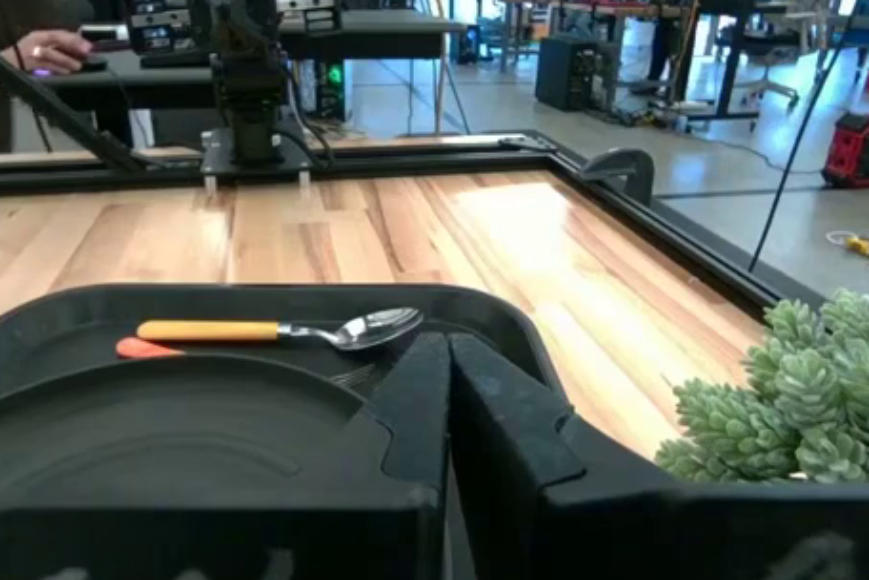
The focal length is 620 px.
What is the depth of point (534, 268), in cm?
53.2
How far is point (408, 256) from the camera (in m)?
0.554
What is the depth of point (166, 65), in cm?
112.3
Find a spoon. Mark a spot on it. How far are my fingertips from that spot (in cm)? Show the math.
Where the fingertips would meet: pixel (454, 355), depth ≈ 10.9 cm
Spoon: pixel (383, 325), depth ≈ 40.9 cm
Forward = object depth - fingertip depth = 40.9 - 10.9 = 30.0 cm
Right of the fingertips ≈ -1.8 cm
Down from the fingertips ≈ 3.1 cm
Total distance = √(forward² + right² + down²) = √(30.0² + (-1.8)² + 3.1²) = 30.2 cm
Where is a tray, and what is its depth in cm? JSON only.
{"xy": [52, 338], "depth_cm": 41.6}
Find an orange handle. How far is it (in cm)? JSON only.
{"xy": [159, 331], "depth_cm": 41.6}
